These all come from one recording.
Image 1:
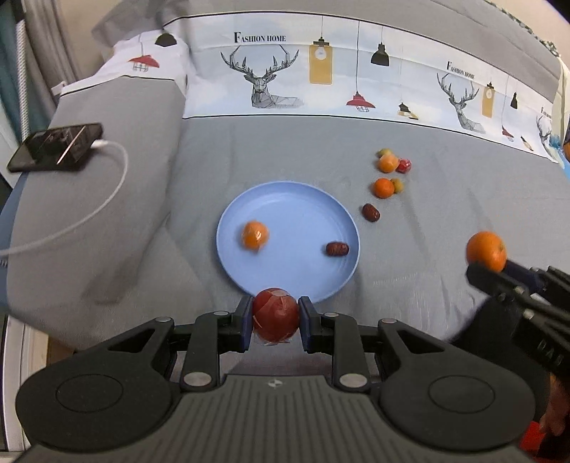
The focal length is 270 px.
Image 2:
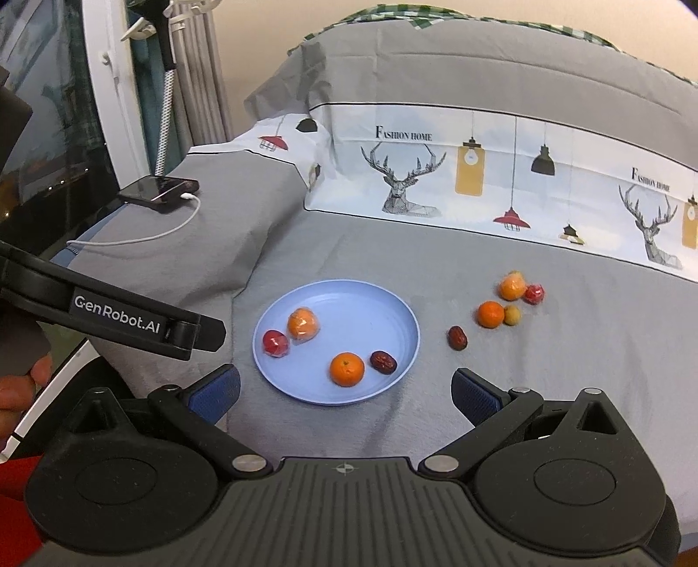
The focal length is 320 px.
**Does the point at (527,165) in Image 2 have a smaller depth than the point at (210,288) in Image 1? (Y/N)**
N

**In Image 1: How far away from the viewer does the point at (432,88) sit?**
roughly 60.2 centimeters

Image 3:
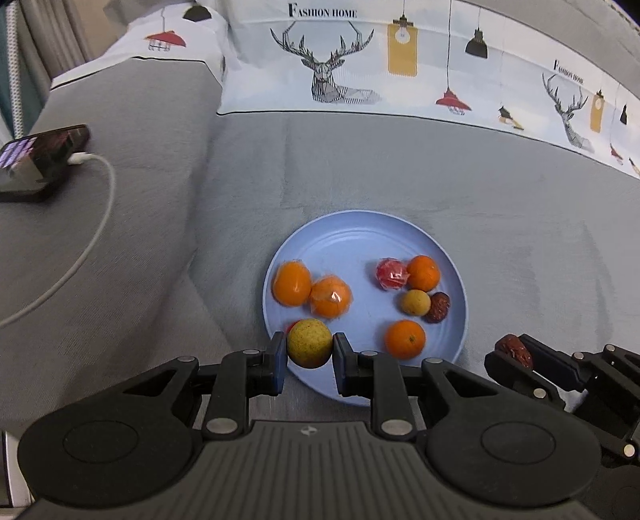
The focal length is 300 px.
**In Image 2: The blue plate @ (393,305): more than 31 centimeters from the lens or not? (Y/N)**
Y

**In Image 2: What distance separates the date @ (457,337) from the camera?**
roughly 38.2 centimeters

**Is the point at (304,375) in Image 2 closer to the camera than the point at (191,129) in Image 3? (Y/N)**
N

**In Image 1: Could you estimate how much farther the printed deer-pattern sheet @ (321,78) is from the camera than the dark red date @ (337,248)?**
roughly 22.5 centimeters

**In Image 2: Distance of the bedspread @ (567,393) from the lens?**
roughly 30.9 centimeters

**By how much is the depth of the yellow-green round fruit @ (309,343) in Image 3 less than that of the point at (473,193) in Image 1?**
33.8 centimeters

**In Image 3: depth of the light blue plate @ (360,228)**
roughly 32.2 centimeters

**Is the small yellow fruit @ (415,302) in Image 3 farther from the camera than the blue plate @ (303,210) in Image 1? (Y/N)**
N

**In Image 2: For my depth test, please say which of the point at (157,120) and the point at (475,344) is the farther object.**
the point at (157,120)

